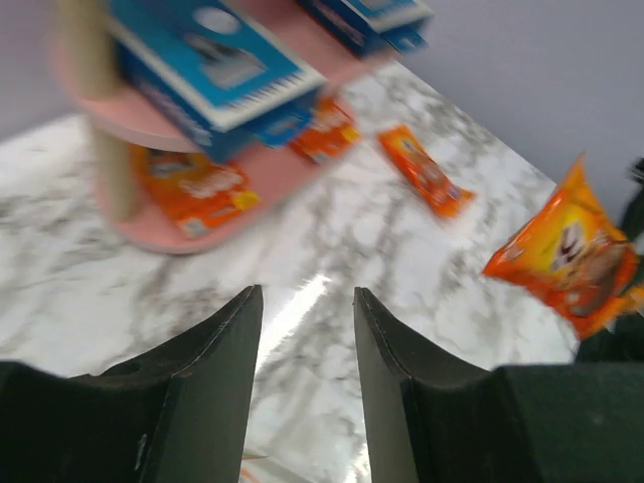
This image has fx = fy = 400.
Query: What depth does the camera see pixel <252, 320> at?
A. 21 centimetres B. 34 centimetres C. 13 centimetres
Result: C
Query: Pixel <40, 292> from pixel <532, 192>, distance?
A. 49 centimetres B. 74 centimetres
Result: B
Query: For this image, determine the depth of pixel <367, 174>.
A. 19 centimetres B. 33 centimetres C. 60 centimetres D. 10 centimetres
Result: C
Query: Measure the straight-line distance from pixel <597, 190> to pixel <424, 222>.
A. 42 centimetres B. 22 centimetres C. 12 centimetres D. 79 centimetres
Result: A
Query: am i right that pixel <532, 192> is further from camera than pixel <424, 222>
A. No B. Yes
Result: B
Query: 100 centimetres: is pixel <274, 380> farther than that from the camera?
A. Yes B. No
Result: B
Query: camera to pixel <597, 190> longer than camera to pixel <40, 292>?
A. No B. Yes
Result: B
